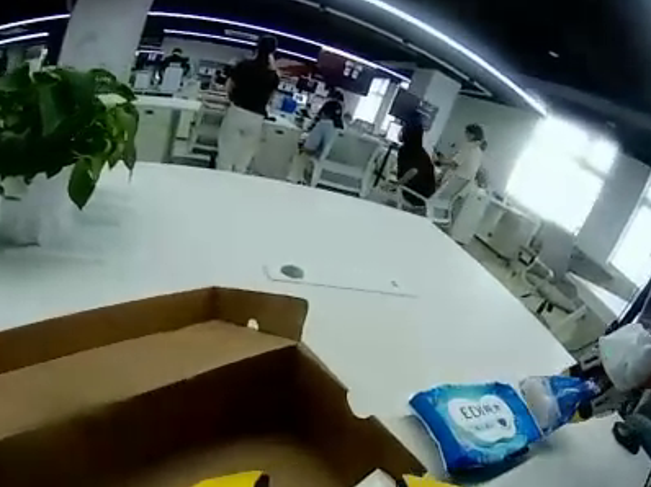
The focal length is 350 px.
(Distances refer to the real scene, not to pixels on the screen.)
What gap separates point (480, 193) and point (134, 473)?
4.099m

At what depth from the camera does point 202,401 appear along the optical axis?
0.756 ft

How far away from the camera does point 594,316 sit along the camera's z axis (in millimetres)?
1671

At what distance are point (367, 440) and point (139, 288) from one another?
1.156 feet

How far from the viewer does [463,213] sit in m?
3.828

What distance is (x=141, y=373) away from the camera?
22.0cm

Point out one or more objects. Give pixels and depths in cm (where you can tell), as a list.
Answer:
- wipes pack (478,424): 32.4 cm
- open box (146,424): 19.8 cm
- bench (121,244): 50.0 cm
- potted plant (40,138)

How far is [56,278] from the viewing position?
0.373 meters

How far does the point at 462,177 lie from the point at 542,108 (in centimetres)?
267.8

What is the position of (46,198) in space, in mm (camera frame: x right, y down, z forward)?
(-423, -97, 401)

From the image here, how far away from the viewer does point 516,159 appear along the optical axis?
4593 millimetres

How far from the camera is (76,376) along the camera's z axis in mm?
209

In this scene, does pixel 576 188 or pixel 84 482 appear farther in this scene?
pixel 576 188

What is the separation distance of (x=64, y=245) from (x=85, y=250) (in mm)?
46

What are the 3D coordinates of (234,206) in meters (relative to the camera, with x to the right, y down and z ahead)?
(-0.208, -0.090, 0.781)

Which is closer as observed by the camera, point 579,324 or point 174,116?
point 579,324

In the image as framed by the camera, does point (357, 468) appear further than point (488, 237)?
No

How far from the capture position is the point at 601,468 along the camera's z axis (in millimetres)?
338
